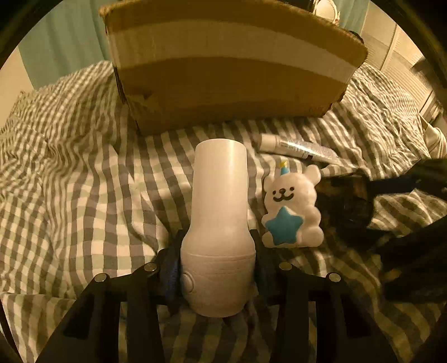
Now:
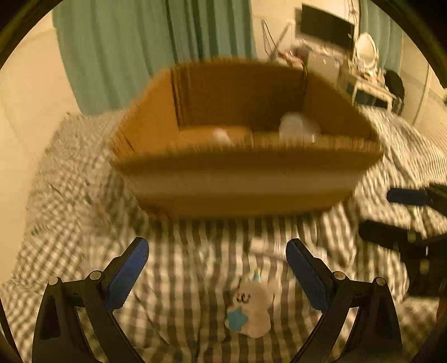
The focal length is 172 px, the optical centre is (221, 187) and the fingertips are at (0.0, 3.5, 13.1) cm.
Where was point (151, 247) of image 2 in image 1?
[137, 166]
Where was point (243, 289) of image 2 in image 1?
[277, 184]
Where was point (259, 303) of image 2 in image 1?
[305, 196]
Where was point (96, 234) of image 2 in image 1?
[60, 177]
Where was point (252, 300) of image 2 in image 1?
[296, 192]
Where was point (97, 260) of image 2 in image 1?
[63, 204]
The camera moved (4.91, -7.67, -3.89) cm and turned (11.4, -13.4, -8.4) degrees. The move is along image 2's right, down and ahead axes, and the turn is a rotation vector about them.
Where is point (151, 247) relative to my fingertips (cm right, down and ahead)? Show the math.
In image 1: (137, 166)
Lens distortion: too large to triangulate
Depth by eye ≈ 20.4 cm
Right of the camera ≈ -9.3 cm
Down from the camera ≈ 8.0 cm
Offset = (right, down, depth) - fingertips = (-9.3, 8.0, 20.4) - (0.0, 3.5, 13.1) = (-9.3, 4.5, 7.3) cm
Between the fingers? no
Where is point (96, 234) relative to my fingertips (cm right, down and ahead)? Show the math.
In image 1: (60, 177)
Lens distortion: too large to triangulate
Depth by eye ≈ 21.0 cm
Right of the camera ≈ -19.8 cm
Down from the camera ≈ 7.5 cm
Offset = (right, down, depth) - fingertips = (-19.8, 7.5, 21.0) - (0.0, 3.5, 13.1) = (-19.8, 4.0, 7.9) cm
Between the fingers? no
